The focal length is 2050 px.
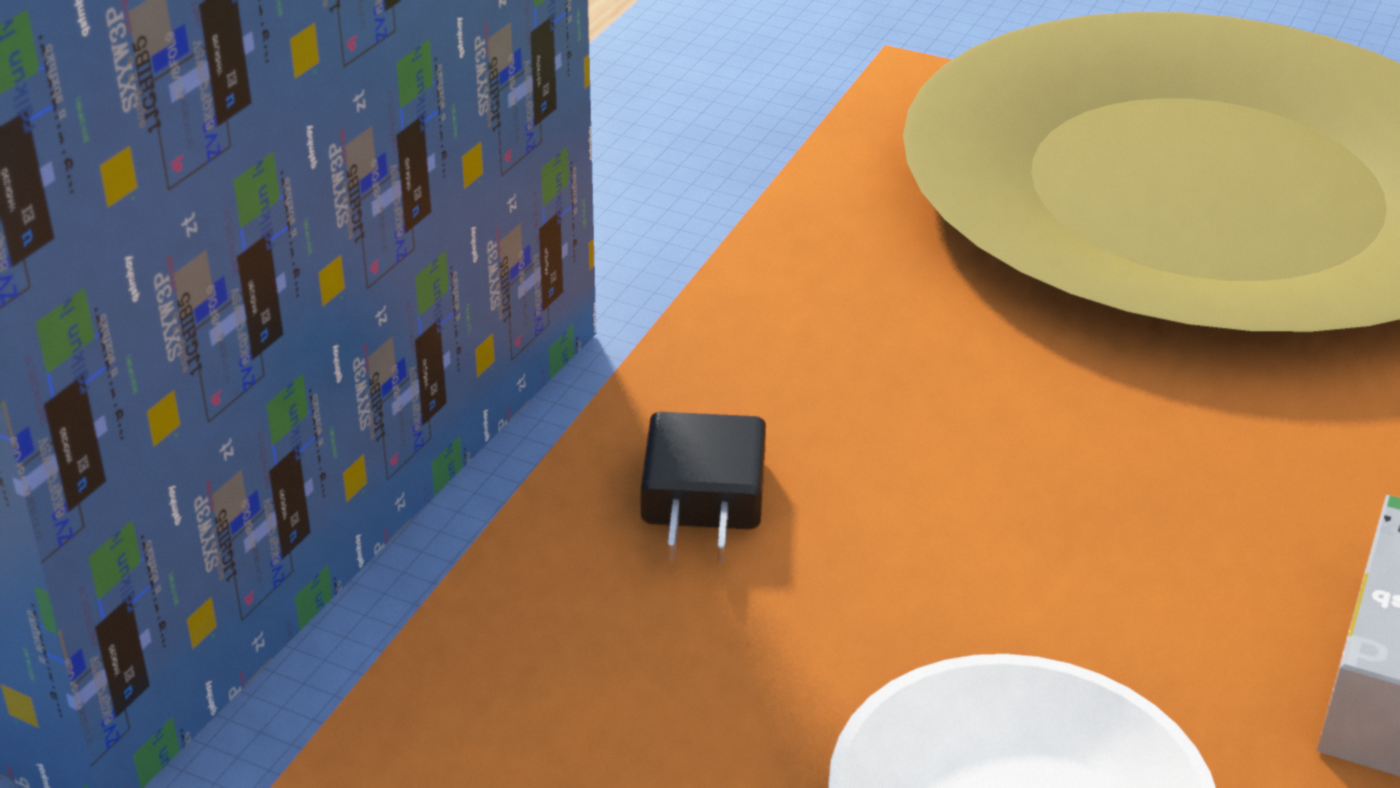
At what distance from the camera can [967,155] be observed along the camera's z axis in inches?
26.59

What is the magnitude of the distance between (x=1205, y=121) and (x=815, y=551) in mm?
264

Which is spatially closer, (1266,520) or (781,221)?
(1266,520)

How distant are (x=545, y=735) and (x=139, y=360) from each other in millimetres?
133

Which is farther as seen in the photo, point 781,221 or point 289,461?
point 781,221

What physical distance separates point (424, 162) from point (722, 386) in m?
0.132

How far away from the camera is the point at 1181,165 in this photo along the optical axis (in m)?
0.687

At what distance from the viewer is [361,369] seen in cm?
49.9

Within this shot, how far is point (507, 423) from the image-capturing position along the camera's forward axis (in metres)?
0.579

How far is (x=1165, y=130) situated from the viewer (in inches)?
27.76

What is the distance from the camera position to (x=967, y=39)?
767 millimetres

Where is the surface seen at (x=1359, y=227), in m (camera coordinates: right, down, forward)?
(0.211, -0.053, 0.657)

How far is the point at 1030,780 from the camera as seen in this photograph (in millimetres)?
468

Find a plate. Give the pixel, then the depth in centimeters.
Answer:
(1175, 166), 68.6 centimeters

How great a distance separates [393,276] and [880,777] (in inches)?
6.57

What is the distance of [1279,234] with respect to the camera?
25.72 inches

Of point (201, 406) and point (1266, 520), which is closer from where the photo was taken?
point (201, 406)

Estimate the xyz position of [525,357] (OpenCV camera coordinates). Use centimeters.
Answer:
(-4.9, -1.0, 57.5)
